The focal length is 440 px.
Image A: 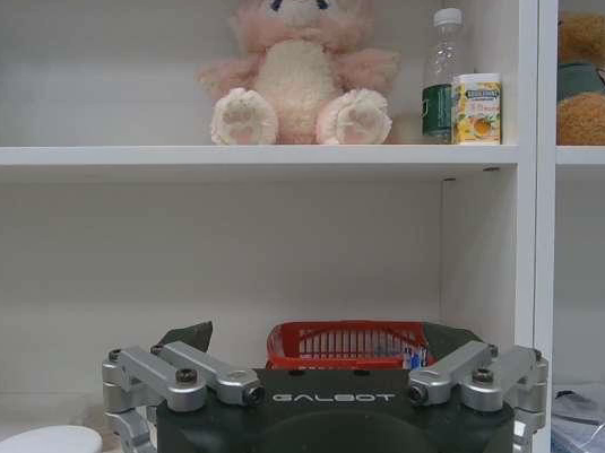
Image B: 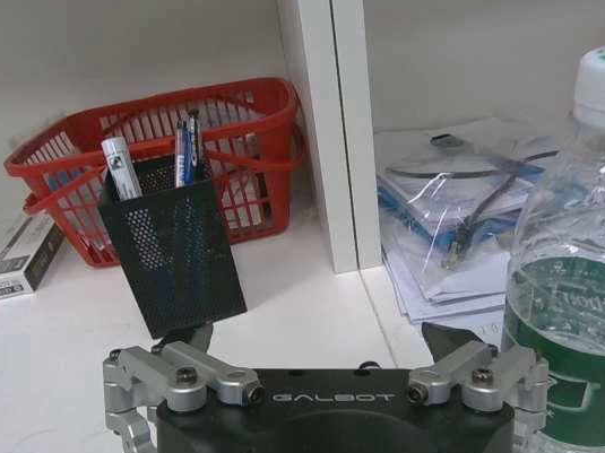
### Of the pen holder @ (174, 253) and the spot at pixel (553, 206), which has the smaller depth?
The spot at pixel (553, 206).

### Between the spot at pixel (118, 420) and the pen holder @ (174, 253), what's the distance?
0.144 meters.

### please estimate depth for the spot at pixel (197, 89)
0.491 meters.

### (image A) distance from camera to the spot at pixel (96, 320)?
0.677 meters.

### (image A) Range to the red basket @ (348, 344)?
0.667 meters.

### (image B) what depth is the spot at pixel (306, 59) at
0.274 meters.

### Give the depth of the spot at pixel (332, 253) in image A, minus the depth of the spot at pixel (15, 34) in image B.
0.223 meters.

